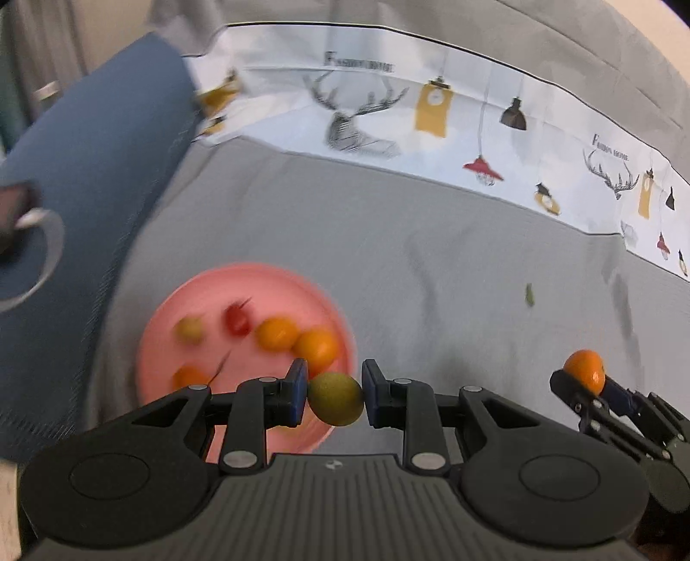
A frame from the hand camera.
In this photo, of the point at (482, 244) and the point at (416, 455), the more distant one is the point at (482, 244).
In this photo, of the point at (131, 206) and the point at (155, 360), the more distant one is the point at (131, 206).
In this photo, of the point at (356, 89) and the point at (157, 369), the more distant one is the point at (356, 89).
From the viewpoint of this photo, the point at (365, 246) is 0.380 m away.
